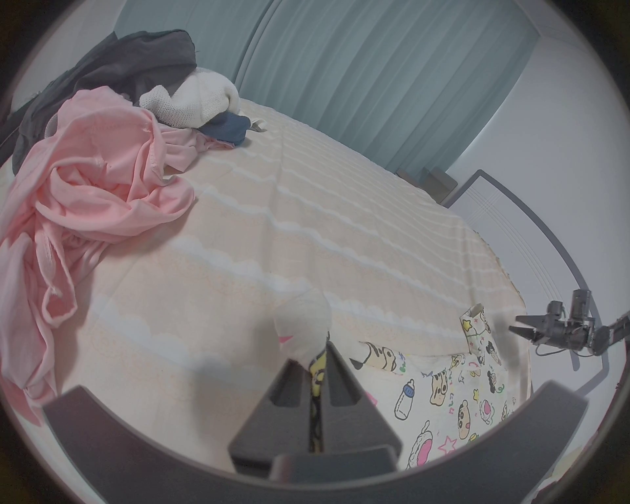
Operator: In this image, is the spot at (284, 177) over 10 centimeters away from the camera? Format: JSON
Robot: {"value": true}
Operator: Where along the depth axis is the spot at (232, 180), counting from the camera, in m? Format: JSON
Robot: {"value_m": 0.203}
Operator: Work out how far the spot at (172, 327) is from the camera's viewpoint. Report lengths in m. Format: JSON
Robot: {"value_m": 0.084}
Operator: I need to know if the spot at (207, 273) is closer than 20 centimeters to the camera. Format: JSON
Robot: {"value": true}
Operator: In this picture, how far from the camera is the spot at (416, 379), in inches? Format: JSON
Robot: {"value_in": 4.8}
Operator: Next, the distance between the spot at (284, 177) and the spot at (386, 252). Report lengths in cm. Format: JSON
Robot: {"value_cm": 21.1}
